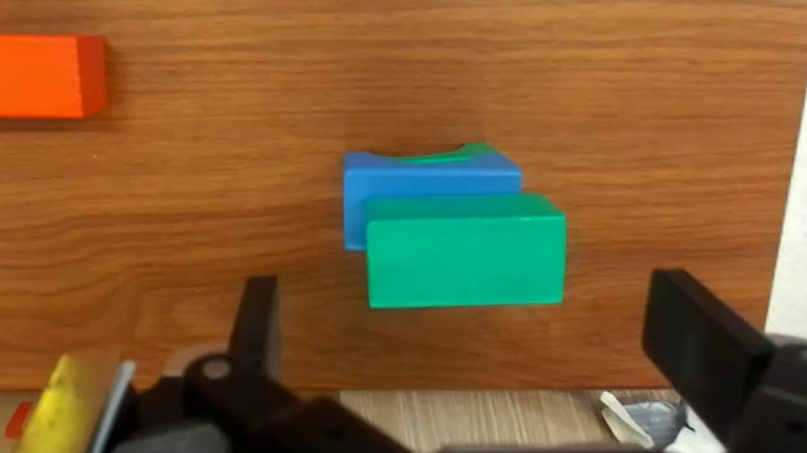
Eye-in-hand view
Can you estimate how wide the green block at [463, 250] actually is?
=> ~3.6 cm
Estimate how far from the lens the blue block at [467, 172] is.
=> ~22.8 cm
Estimate the actual length of the green block at [463, 250].
=> ~6.1 cm
